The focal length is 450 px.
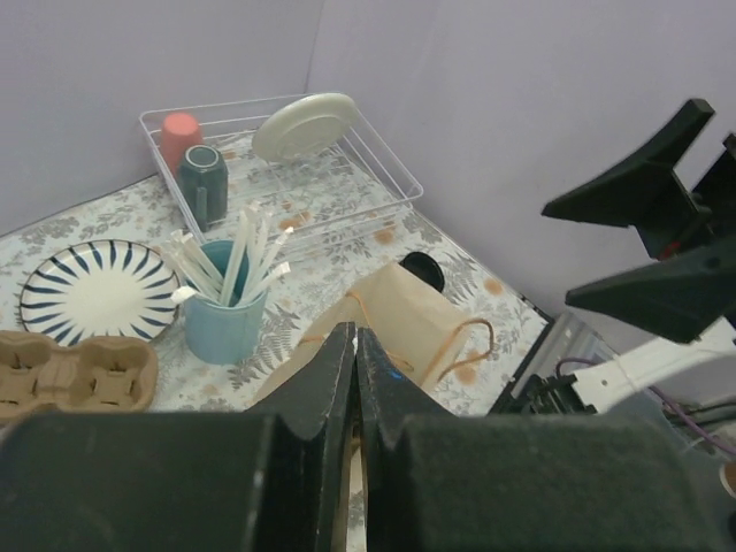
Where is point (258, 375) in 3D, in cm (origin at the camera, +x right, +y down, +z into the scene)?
(-14.6, 13.8, 65.2)

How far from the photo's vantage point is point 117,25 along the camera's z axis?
61.2 centimetres

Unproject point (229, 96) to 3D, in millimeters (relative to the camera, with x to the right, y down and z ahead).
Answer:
(-249, -353, 861)

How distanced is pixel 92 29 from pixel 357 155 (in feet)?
1.772

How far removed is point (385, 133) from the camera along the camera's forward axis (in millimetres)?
949

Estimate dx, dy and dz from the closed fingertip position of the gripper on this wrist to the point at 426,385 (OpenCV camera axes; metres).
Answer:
(0.054, 0.064, 0.202)

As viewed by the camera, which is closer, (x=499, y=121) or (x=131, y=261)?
(x=131, y=261)

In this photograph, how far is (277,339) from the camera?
0.694 meters

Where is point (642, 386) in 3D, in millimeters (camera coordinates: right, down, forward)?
(359, 135, 566)

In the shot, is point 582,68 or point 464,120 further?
point 464,120

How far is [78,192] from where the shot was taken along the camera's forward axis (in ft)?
2.414

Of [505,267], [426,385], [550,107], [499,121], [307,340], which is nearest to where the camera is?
[426,385]

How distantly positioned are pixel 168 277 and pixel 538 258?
0.664m

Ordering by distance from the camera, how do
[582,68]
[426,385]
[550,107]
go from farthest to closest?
1. [550,107]
2. [582,68]
3. [426,385]

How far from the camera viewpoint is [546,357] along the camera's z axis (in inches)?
32.56

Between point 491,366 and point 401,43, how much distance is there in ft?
1.986

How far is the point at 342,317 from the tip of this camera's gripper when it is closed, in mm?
305

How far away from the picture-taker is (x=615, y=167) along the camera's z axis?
0.332 meters

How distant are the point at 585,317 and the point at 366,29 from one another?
708mm

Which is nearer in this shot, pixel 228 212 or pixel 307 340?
pixel 307 340

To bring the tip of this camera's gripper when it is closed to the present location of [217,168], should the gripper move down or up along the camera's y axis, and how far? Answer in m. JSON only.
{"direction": "up", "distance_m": 0.188}

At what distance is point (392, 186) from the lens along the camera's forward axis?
3.231 feet

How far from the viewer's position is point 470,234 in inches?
36.97

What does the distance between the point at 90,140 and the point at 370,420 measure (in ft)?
2.565

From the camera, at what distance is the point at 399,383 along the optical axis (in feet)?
0.306

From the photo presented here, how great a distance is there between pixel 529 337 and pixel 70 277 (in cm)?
76.9

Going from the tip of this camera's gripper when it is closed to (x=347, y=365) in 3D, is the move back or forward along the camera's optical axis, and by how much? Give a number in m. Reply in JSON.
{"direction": "back", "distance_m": 0.045}
